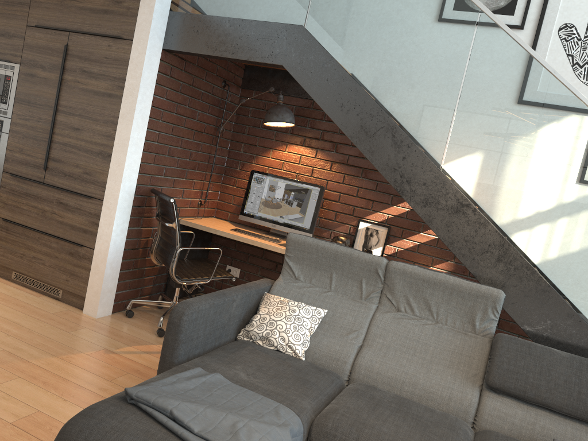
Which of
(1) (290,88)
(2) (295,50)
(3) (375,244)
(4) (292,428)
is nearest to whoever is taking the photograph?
(4) (292,428)

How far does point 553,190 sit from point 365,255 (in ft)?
3.53

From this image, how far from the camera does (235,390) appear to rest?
209 cm

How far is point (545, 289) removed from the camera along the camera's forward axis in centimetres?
274

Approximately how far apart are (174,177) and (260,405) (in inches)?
101

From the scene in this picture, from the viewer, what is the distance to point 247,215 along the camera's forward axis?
455cm

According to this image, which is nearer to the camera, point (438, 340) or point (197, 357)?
point (197, 357)

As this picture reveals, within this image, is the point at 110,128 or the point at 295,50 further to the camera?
the point at 110,128

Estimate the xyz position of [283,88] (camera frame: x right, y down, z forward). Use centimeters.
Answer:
(-9, -119, 460)

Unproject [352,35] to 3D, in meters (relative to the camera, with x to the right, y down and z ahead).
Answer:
(0.36, -1.15, 3.17)

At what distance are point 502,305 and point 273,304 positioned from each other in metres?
1.24

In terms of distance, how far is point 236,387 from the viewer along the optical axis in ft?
7.00

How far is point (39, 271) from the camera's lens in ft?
12.8

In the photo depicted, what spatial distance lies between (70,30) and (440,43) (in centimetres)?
265

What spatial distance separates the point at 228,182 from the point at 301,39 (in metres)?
1.89

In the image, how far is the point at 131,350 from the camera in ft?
10.8

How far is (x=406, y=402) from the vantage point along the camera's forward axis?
242 centimetres

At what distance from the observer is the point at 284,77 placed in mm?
4594

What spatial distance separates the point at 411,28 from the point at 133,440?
103 inches

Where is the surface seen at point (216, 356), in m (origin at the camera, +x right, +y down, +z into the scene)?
(-0.37, 0.65, 2.44)

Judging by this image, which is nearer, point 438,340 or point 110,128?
point 438,340

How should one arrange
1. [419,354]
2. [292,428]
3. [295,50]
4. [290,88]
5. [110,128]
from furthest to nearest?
[290,88], [110,128], [295,50], [419,354], [292,428]

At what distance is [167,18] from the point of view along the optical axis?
363 centimetres
